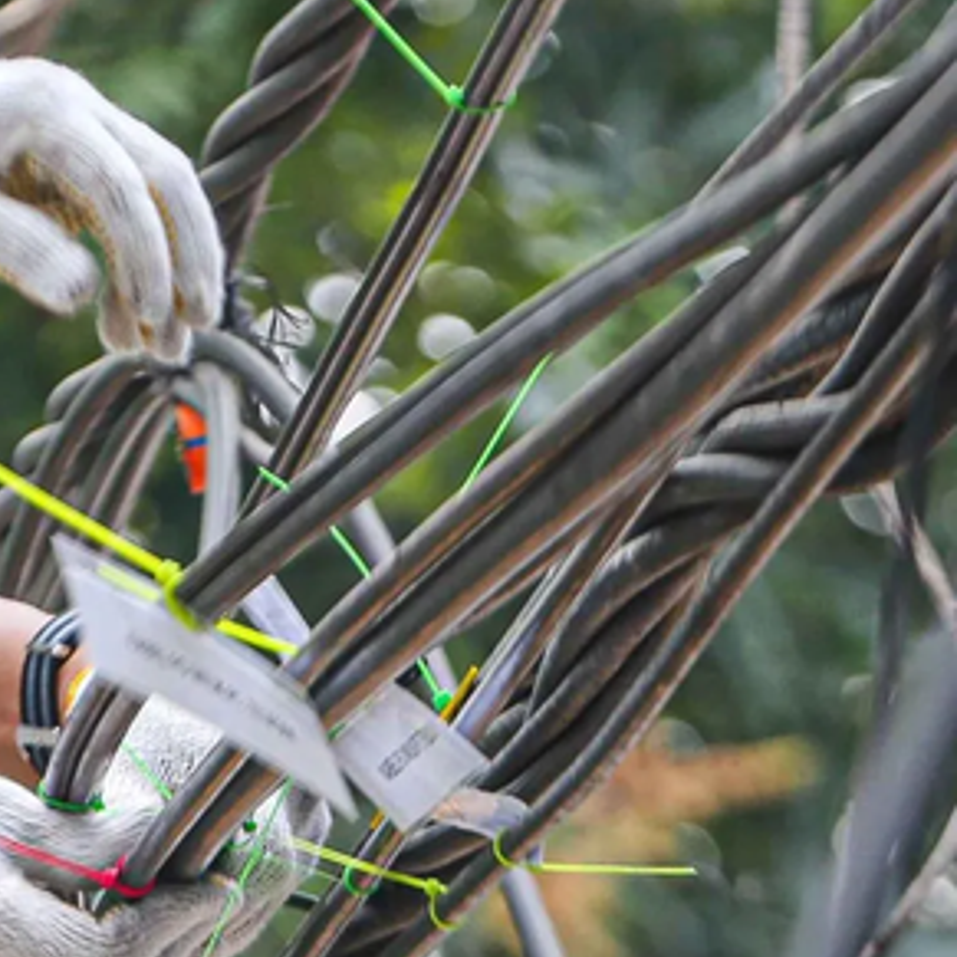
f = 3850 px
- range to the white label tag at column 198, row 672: 1.3 m
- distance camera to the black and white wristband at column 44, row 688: 1.6 m
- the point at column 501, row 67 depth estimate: 1.6 m
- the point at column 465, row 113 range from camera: 1.6 m
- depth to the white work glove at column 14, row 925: 1.5 m
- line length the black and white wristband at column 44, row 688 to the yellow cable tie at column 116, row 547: 0.3 m
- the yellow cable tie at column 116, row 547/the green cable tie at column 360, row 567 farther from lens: the green cable tie
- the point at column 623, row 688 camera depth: 1.5 m
